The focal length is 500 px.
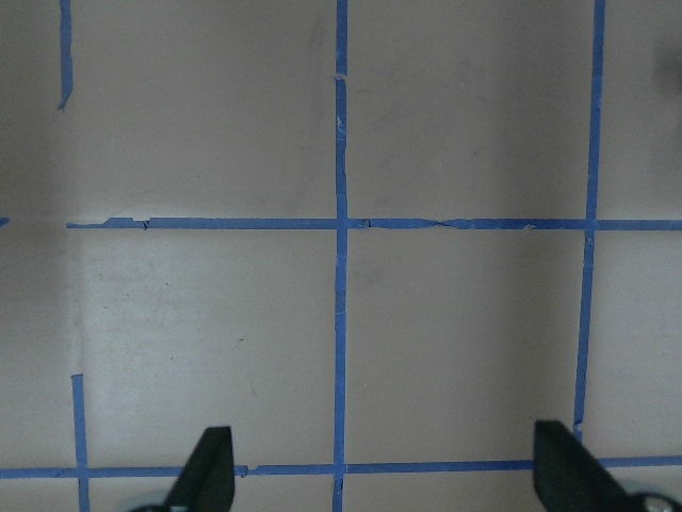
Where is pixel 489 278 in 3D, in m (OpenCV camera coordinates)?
(0.140, 0.022, 0.473)

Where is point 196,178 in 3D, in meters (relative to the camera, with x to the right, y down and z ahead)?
(-0.133, -0.070, 0.451)

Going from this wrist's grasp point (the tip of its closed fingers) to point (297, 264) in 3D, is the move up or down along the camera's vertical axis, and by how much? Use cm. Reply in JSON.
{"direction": "up", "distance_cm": 5.0}

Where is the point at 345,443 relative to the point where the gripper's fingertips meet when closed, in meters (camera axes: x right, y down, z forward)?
(-0.009, 0.124, 0.322)

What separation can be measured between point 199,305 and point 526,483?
1.206ft

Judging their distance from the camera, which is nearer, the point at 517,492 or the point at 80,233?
the point at 80,233

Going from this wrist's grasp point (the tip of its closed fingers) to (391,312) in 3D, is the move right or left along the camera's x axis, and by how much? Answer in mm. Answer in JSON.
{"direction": "right", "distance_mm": 34}

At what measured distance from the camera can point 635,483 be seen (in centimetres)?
50.1

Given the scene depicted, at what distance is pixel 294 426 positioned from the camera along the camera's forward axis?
478 mm

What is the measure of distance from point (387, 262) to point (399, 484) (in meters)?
0.221

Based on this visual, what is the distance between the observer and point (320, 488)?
19.12 inches

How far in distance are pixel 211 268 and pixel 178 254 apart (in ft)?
0.107

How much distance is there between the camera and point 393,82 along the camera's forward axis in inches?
17.77

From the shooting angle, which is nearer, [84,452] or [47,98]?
[47,98]

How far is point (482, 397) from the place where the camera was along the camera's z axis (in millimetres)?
484

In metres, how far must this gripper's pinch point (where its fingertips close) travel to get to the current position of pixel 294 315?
0.313

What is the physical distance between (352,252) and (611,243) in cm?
24.9

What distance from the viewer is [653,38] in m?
0.458

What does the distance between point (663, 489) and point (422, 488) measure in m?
0.250

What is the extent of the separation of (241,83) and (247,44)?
35 mm

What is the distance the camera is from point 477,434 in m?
0.488

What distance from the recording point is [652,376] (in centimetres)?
49.0

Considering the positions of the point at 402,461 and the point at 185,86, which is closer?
the point at 185,86

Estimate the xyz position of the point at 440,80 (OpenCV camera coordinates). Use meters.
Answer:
(0.089, -0.160, 0.453)

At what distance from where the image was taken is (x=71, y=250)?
452 millimetres
